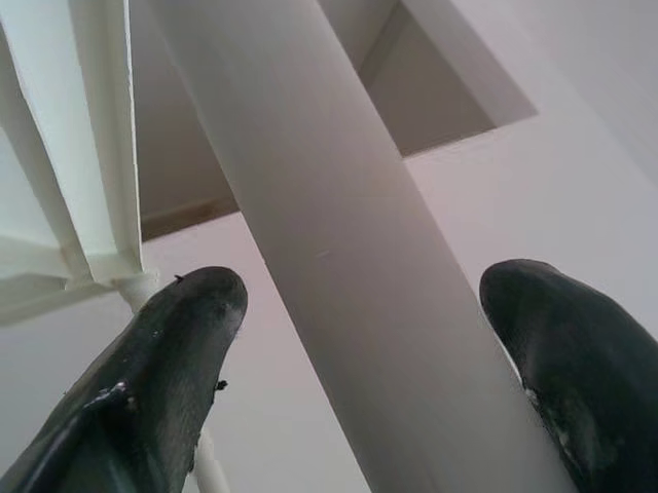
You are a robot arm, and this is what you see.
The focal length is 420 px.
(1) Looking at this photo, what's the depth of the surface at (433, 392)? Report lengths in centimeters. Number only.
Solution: 7.5
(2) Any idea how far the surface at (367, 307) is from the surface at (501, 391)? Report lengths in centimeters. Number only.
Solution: 2.9
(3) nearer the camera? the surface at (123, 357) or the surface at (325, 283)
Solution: surface at (123, 357)
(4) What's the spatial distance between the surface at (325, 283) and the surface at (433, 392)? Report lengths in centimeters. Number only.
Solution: 2.8
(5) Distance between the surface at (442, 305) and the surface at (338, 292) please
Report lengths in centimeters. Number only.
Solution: 2.1
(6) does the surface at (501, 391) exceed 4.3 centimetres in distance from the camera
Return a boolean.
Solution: true
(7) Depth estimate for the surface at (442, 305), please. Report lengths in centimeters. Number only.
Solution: 8.2
